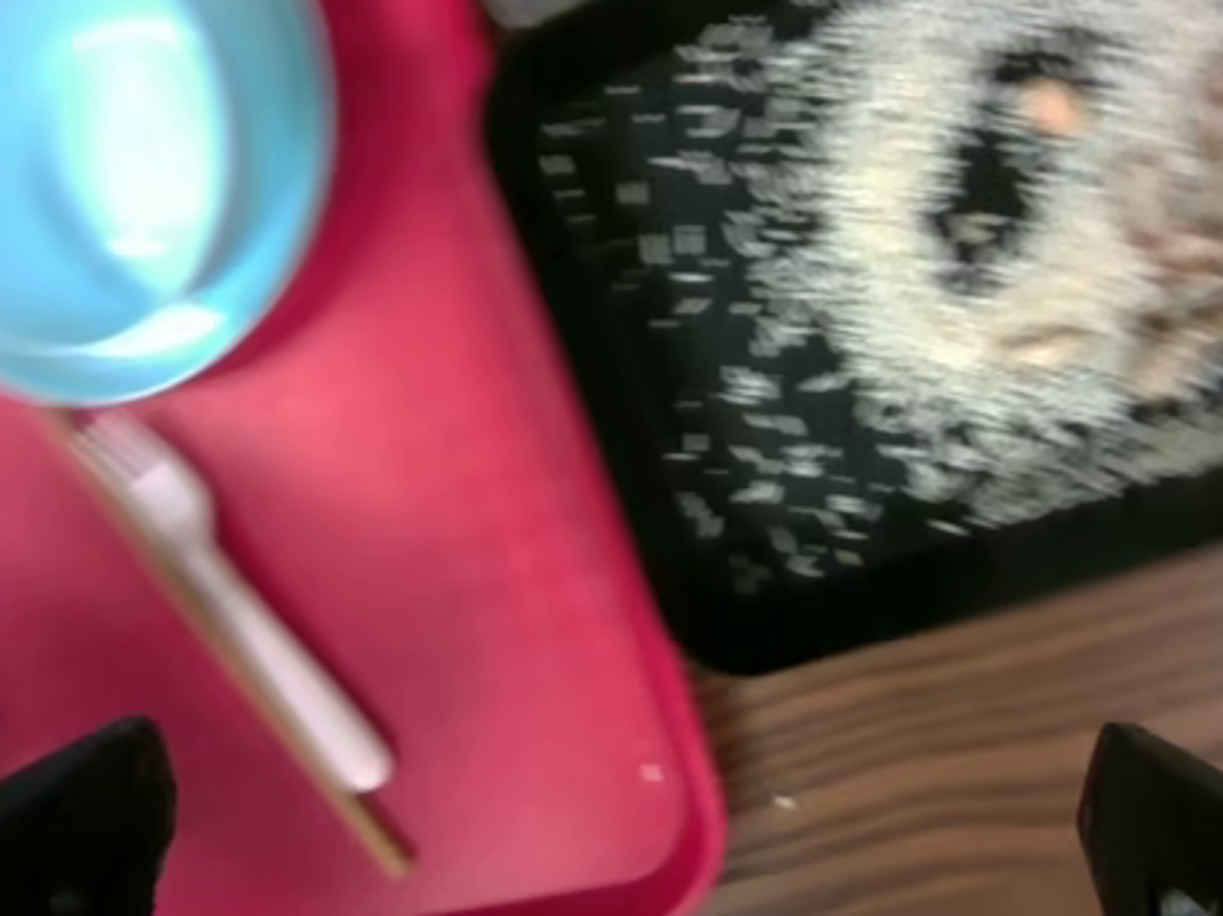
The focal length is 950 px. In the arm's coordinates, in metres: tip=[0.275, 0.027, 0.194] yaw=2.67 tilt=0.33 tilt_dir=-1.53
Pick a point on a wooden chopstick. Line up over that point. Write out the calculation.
Wooden chopstick: pixel (162, 566)
Going straight down, the gripper lands at: (740, 441)
Error right in the picture ≈ -0.204 m
Error up in the picture ≈ -0.052 m
Picture right, in the arm's axes = (cos(yaw), sin(yaw)) = (cos(2.67), sin(2.67)) = (-0.891, 0.454)
Picture up, in the arm's axes = (-sin(yaw), cos(yaw)) = (-0.454, -0.891)
Move = error right × picture right + error up × picture up = -0.204 × (-0.891, 0.454) + (-0.052) × (-0.454, -0.891) = (0.205, -0.046) m
New position = tip + move = (0.275, 0.027) + (0.205, -0.046) = (0.480, -0.019) m
Length of the move = √(0.205² + (-0.046)²) = 0.210 m
Lined up to begin with (within 0.02 m)? 0.210 ≥ 0.02, so no
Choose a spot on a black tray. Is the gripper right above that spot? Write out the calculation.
Black tray: pixel (747, 633)
Going straight down, the gripper lands at: (740, 441)
Error right in the picture ≈ 0.004 m
Error up in the picture ≈ -0.056 m
Picture right, in the arm's axes = (cos(yaw), sin(yaw)) = (cos(2.67), sin(2.67)) = (-0.891, 0.454)
Picture up, in the arm's axes = (-sin(yaw), cos(yaw)) = (-0.454, -0.891)
Move = error right × picture right + error up × picture up = 0.004 × (-0.891, 0.454) + (-0.056) × (-0.454, -0.891) = (0.022, 0.052) m
New position = tip + move = (0.275, 0.027) + (0.022, 0.052) = (0.297, 0.079) m
Length of the move = √(0.022² + 0.052²) = 0.056 m
Lined up (within 0.02 m)? 0.056 ≥ 0.02, so no
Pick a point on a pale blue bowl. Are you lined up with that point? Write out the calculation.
Pale blue bowl: pixel (80, 98)
Going straight down, the gripper lands at: (740, 441)
Error right in the picture ≈ -0.222 m
Error up in the picture ≈ 0.109 m
Picture right, in the arm's axes = (cos(yaw), sin(yaw)) = (cos(2.67), sin(2.67)) = (-0.891, 0.454)
Picture up, in the arm's axes = (-sin(yaw), cos(yaw)) = (-0.454, -0.891)
Move = error right × picture right + error up × picture up = -0.222 × (-0.891, 0.454) + 0.109 × (-0.454, -0.891) = (0.148, -0.198) m
New position = tip + move = (0.275, 0.027) + (0.148, -0.198) = (0.423, -0.171) m
Length of the move = √(0.148² + (-0.198)²) = 0.247 m
Lined up (within 0.02 m)? 0.247 ≥ 0.02, so no
